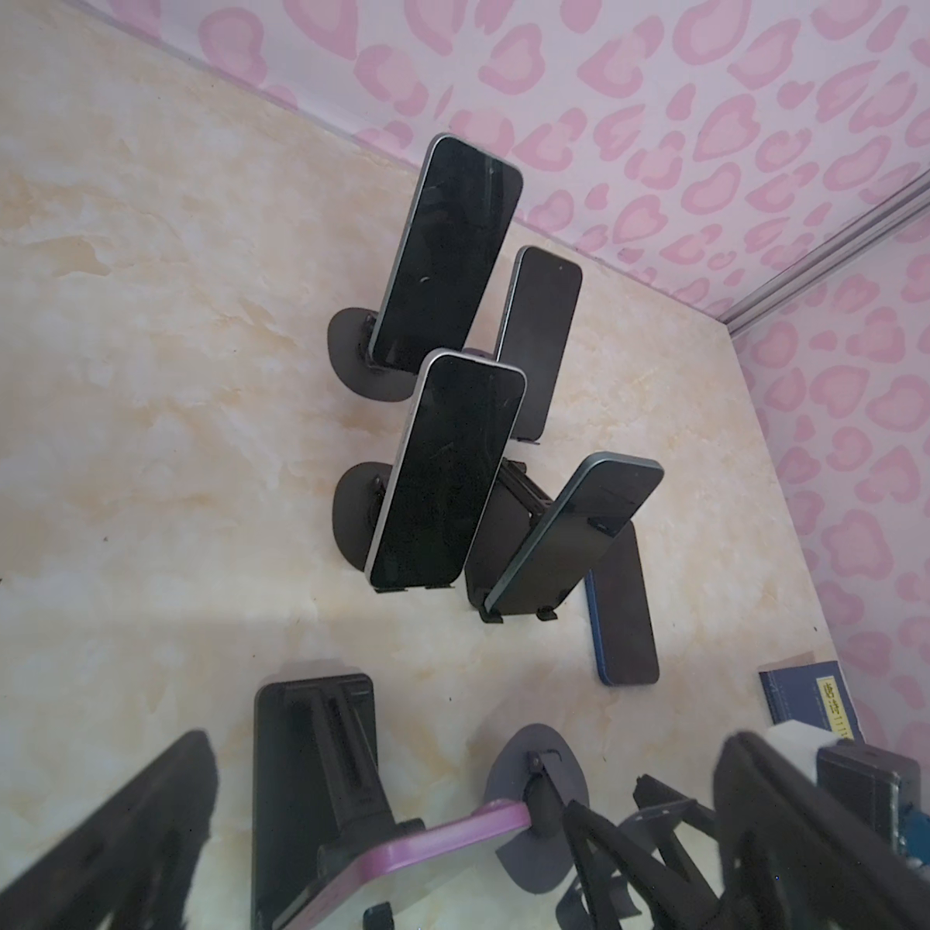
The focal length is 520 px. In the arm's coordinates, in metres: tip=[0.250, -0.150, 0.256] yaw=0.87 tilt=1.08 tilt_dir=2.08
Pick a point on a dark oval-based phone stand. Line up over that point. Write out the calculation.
Dark oval-based phone stand: at (353, 324)
Going straight down, the gripper lands at: (205, 774)
Error right in the picture ≈ 0.047 m
Error up in the picture ≈ 0.307 m
Picture right, in the arm's axes = (cos(yaw), sin(yaw)) = (cos(0.87), sin(0.87)) = (0.645, 0.764)
Picture up, in the arm's axes = (-sin(yaw), cos(yaw)) = (-0.764, 0.645)
Move = error right * picture right + error up * picture up = 0.047 * (0.645, 0.764) + 0.307 * (-0.764, 0.645) = (-0.204, 0.234) m
New position = tip + move = (0.250, -0.150) + (-0.204, 0.234) = (0.046, 0.084) m
Length of the move = sqrt((-0.204)^2 + 0.234^2) = 0.310 m
Lined up to begin with (within 0.02 m)? 0.310 >= 0.02, so no
